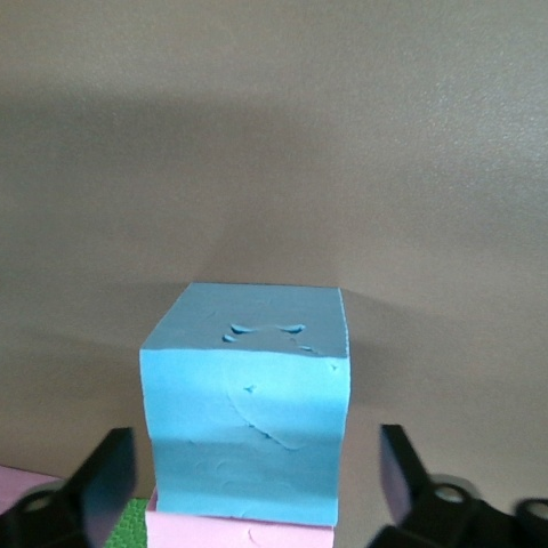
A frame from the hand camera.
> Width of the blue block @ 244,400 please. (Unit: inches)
2.3 inches
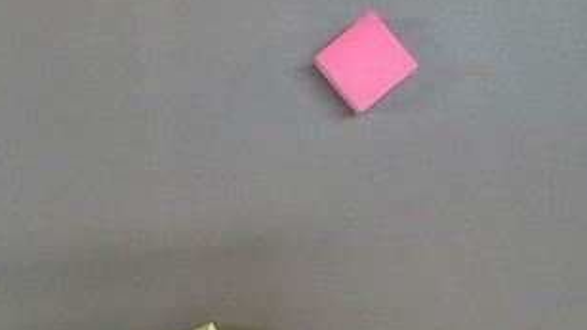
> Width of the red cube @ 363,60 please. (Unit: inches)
2.5 inches
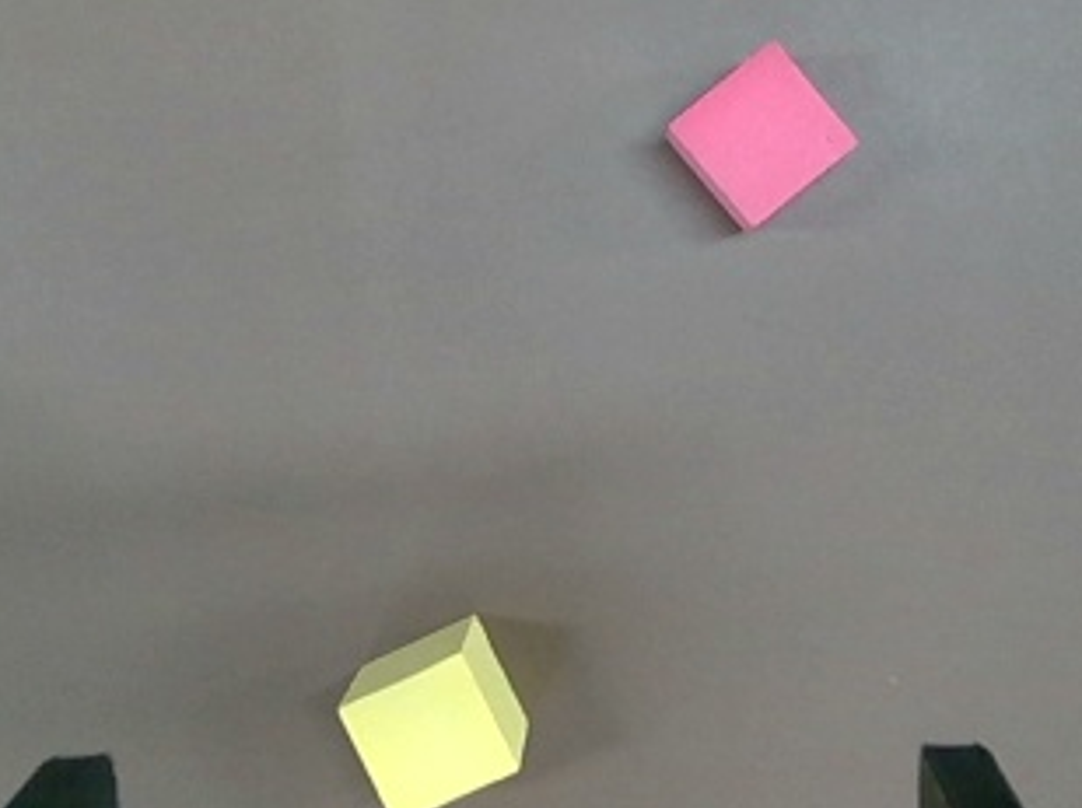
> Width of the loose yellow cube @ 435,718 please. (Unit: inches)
3.0 inches
